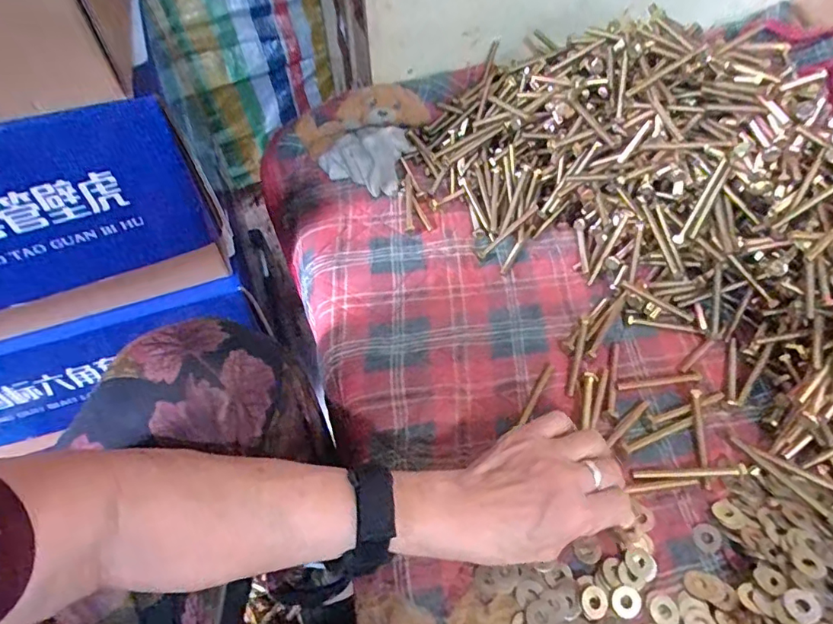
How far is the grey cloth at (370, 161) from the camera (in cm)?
63.6
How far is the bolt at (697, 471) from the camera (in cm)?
40.8
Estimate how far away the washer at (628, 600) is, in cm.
35.3
